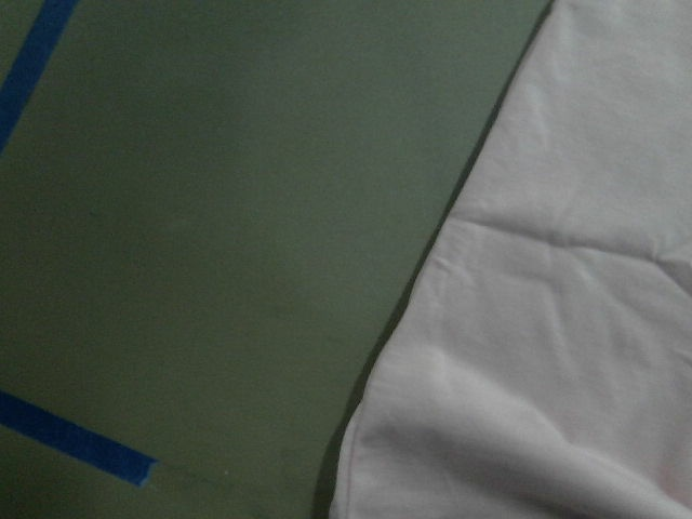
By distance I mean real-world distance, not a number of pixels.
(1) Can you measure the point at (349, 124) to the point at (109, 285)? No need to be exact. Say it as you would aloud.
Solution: ninety-five millimetres
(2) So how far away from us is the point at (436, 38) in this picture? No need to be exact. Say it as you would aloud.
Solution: one hundred sixty-eight millimetres
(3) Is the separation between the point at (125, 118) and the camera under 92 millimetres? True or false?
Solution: false
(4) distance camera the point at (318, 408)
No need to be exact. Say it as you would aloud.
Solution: one hundred sixty-three millimetres
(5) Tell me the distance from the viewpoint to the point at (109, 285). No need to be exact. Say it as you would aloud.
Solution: one hundred sixty-three millimetres
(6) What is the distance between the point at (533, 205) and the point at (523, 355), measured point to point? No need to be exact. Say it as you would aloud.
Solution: forty-nine millimetres
